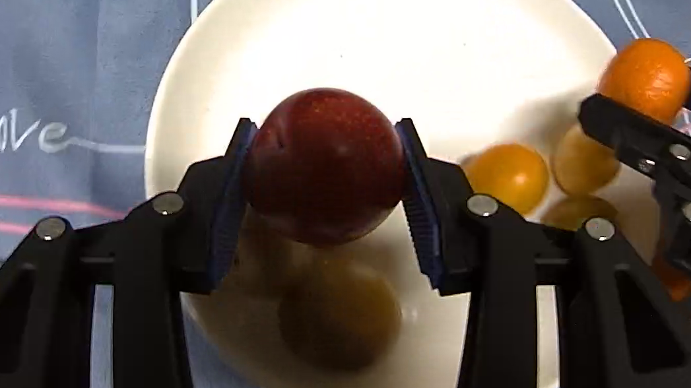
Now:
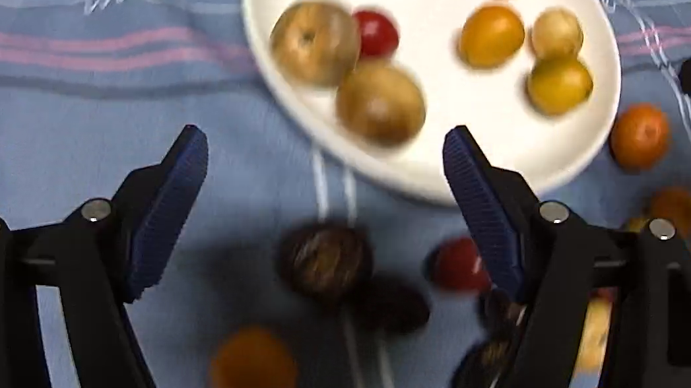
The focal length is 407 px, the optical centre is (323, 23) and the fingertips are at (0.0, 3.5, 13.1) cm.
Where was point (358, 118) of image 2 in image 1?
[306, 351]
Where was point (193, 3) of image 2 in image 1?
[101, 138]
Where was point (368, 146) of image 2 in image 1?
[321, 376]
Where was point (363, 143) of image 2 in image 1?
[315, 373]
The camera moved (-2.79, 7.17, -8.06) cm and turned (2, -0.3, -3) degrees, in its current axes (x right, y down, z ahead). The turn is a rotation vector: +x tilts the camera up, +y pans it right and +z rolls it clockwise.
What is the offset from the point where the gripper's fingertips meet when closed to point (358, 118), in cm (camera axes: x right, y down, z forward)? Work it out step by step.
In image 1: (306, 351)
Lens distortion: too large to triangulate
Estimated depth ≈ 18.3 cm
Right of the camera = (x - centre x) * depth / focal length = (358 - 323) * 18.3 / 407 = 1.6 cm
Down from the camera = (y - centre y) * depth / focal length = (118 - 23) * 18.3 / 407 = 4.3 cm
Offset = (right, down, depth) - fingertips = (1.6, 4.3, 18.3) - (0.0, 3.5, 13.1) = (1.6, 0.8, 5.2) cm
Is that point where the fingertips would close? no
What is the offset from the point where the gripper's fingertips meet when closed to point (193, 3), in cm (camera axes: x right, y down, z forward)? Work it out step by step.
In image 1: (101, 138)
Lens distortion: too large to triangulate
Estimated depth ≈ 25.5 cm
Right of the camera ≈ -8.5 cm
Down from the camera ≈ -1.3 cm
Offset = (right, down, depth) - fingertips = (-8.5, -1.3, 25.5) - (0.0, 3.5, 13.1) = (-8.5, -4.8, 12.4) cm
Is that point where the fingertips would close? no
